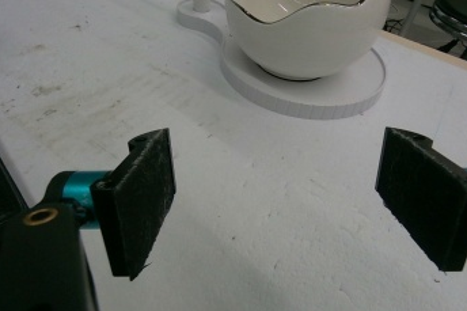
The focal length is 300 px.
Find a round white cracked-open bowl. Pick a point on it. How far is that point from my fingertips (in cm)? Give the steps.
Where the fingertips would meet: pixel (275, 179), depth ≈ 11.2 cm
Round white cracked-open bowl: pixel (303, 37), depth ≈ 20.9 cm
Forward = object depth − fingertip depth = 20.9 − 11.2 = 9.7 cm
Right of the fingertips ≈ 2.7 cm
Down from the fingertips ≈ -9.5 cm
Total distance = √(forward² + right² + down²) = √(9.7² + 2.7² + (-9.5)²) = 13.8 cm
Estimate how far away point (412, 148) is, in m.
0.093
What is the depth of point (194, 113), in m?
0.245
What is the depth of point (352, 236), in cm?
18.3
